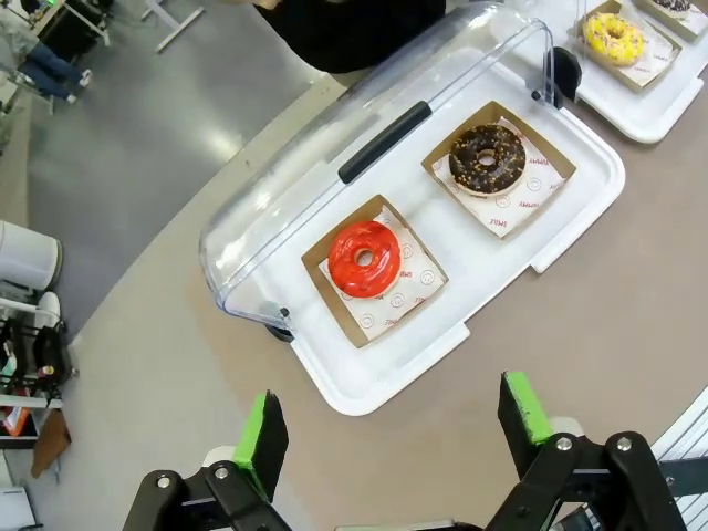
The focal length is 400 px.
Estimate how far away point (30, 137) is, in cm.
332.8
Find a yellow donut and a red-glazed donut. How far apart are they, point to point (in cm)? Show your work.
Yellow donut: pixel (613, 38), depth ≈ 41.1 cm
Red-glazed donut: pixel (367, 281), depth ≈ 46.1 cm
Offset in the image plane ≈ 48.8 cm
Depth offset = 46.1 - 41.1 = 5.0 cm
Distance = √(offset in the image plane² + depth offset²) = √(48.8² + 5.0²) = 49.1 cm
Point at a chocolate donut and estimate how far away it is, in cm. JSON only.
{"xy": [492, 141], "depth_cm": 44.6}
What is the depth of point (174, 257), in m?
1.835
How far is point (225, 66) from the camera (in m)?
2.088
